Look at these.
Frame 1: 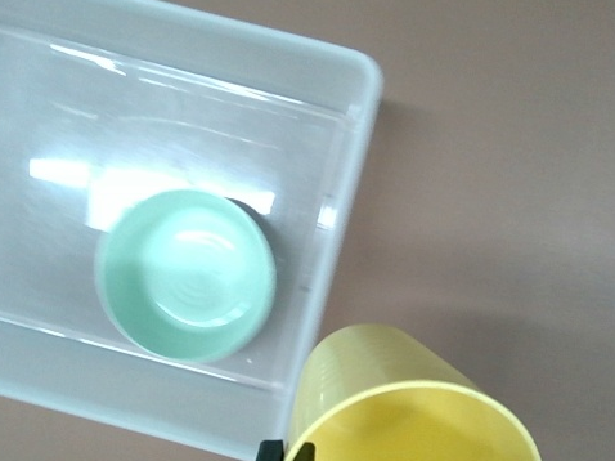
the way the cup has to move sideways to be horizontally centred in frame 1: right.
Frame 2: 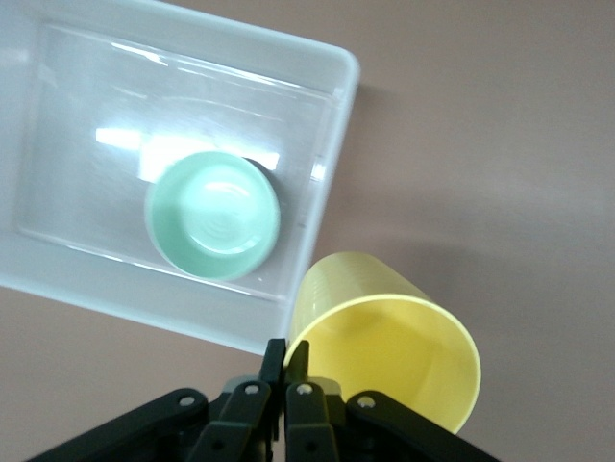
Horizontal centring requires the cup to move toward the right.
